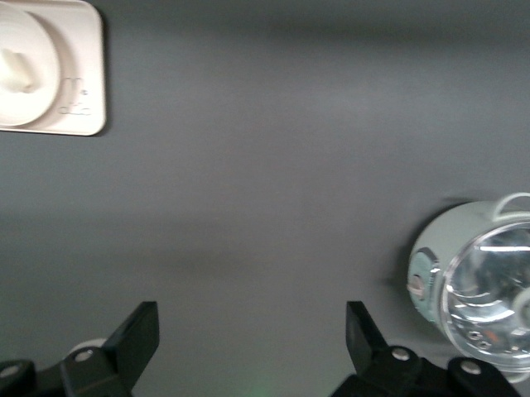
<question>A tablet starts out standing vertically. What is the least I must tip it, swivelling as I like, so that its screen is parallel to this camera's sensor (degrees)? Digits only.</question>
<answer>79</answer>
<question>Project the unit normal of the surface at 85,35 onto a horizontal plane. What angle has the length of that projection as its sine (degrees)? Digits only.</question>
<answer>2</answer>
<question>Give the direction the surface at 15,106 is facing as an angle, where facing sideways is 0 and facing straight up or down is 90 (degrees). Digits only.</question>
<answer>88</answer>
